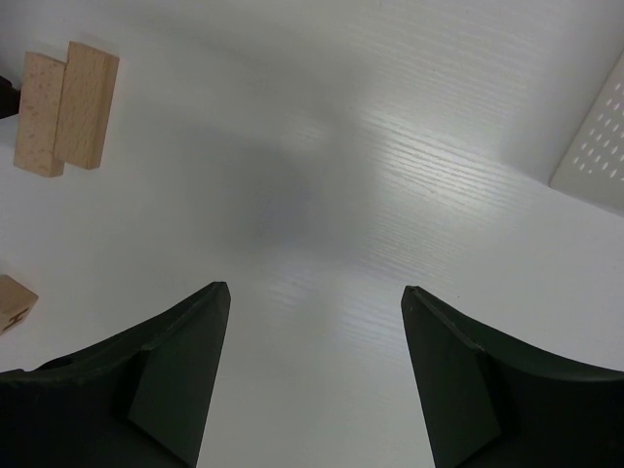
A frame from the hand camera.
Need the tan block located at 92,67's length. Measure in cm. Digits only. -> 7.5
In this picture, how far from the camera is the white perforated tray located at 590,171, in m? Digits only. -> 0.240
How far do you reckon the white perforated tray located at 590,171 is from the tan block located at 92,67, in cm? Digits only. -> 31.9
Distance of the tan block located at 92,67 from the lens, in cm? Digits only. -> 23.6
